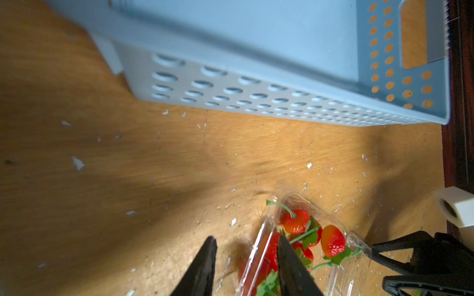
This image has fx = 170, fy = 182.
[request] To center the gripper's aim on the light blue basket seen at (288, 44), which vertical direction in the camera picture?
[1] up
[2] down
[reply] 1
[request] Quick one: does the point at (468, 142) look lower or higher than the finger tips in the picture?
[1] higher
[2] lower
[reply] 1
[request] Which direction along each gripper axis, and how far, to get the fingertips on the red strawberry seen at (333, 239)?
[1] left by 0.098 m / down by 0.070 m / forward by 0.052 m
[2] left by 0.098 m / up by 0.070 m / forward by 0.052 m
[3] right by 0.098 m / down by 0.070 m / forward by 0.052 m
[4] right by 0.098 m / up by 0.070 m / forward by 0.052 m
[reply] 3
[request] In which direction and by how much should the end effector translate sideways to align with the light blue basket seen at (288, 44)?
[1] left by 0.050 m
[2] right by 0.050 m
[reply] 2
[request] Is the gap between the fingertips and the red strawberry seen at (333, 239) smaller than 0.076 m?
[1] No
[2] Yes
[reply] 1
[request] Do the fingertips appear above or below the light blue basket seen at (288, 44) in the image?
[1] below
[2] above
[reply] 1
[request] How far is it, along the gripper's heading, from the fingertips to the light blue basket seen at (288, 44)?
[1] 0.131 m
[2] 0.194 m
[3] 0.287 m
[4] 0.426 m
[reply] 1
